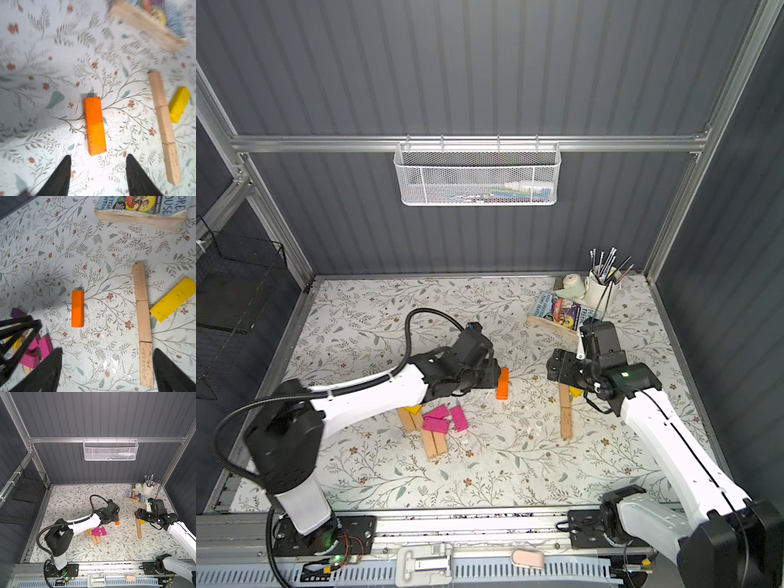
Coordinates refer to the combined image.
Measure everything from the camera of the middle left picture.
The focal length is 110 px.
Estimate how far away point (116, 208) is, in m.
0.249
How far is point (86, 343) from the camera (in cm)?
28.0
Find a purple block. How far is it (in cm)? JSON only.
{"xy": [16, 313], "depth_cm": 36.9}
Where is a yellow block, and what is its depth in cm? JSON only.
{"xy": [175, 298], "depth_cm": 20.5}
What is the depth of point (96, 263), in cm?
29.2
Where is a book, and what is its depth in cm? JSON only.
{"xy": [139, 219], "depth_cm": 23.3}
